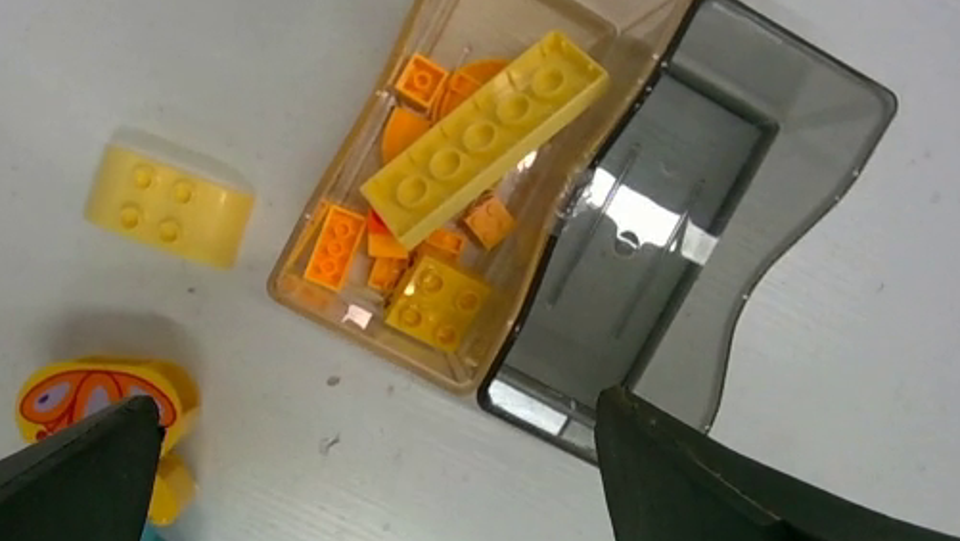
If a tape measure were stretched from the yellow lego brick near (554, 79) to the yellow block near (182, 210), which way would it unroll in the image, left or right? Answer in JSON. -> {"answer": "left"}
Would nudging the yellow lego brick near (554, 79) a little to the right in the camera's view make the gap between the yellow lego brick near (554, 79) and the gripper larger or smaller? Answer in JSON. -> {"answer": "larger"}
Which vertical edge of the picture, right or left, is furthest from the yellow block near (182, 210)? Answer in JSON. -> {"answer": "right"}
